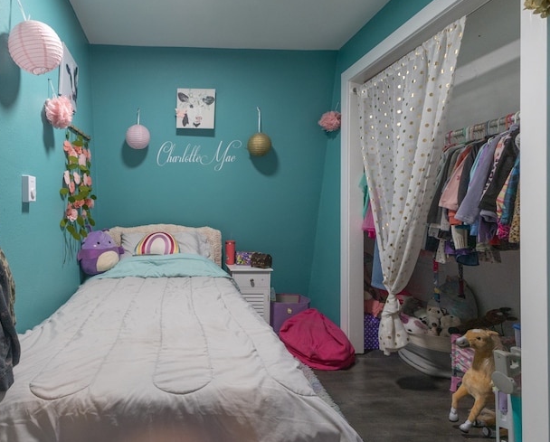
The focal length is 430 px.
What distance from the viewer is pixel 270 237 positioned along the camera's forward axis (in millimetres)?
3906

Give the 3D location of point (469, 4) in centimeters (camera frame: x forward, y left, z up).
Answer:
(208, -94, 105)

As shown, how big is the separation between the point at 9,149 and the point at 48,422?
3.76 ft

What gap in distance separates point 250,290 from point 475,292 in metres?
1.70

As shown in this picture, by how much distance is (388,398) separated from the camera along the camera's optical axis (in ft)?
8.08

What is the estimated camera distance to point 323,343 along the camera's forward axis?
10.1ft

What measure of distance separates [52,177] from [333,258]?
2167 millimetres

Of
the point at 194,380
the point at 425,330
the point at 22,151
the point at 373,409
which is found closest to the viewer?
the point at 194,380

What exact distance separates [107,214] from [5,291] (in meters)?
2.48

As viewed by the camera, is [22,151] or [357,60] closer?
[22,151]

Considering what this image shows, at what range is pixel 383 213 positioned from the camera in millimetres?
2868

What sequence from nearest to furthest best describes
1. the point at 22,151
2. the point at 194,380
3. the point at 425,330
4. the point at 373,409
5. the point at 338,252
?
the point at 194,380 → the point at 22,151 → the point at 373,409 → the point at 425,330 → the point at 338,252

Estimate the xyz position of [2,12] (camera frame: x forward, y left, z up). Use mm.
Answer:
(1681, 1061, 813)

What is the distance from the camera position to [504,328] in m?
2.84

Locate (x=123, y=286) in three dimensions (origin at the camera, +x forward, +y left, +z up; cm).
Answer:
(260, 91, -40)

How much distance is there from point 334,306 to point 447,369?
3.32 feet

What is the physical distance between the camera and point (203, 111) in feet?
12.1

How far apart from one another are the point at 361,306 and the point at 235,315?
1625mm

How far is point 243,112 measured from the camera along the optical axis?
378 centimetres

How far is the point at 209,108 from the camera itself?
3.70m

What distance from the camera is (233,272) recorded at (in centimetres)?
343

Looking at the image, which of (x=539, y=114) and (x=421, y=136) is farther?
(x=421, y=136)
